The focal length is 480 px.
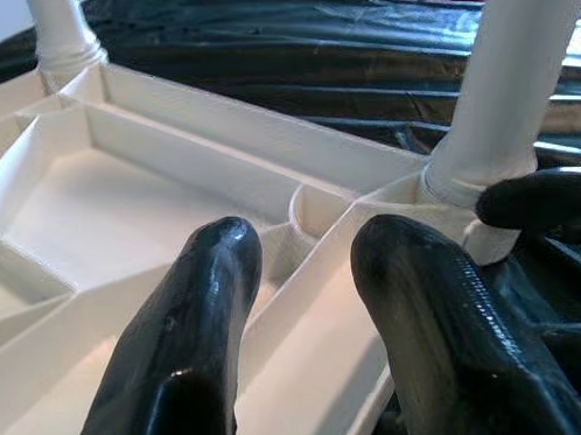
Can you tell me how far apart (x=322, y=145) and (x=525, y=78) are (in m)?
0.104

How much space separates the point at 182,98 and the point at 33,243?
0.429 ft

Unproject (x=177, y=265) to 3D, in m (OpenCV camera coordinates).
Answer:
(-0.019, 0.008, 0.077)

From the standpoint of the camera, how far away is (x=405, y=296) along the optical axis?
7.4 cm

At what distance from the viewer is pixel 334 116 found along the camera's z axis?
34.1 centimetres

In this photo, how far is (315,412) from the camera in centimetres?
15.8

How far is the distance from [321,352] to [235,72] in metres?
0.286

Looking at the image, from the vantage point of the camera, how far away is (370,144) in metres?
0.243

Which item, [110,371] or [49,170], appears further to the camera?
[49,170]

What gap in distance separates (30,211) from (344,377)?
19.9cm

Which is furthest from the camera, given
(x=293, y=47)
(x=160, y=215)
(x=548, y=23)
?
(x=293, y=47)

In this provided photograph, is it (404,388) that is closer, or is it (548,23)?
(404,388)

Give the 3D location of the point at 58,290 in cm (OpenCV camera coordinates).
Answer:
(-9.6, 3.0, 18.8)

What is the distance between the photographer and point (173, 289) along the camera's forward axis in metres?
0.069

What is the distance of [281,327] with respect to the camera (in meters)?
0.177

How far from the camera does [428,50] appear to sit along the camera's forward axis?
1.373 feet

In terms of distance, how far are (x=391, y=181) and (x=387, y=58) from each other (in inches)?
8.11

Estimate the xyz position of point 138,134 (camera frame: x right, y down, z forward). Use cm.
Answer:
(-9.4, -5.2, 28.2)

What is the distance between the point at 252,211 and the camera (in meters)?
0.250

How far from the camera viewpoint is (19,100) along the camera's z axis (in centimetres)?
32.5

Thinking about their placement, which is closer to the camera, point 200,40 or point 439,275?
point 439,275

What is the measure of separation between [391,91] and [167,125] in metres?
0.178

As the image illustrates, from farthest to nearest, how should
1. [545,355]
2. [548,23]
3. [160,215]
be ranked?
[160,215]
[548,23]
[545,355]
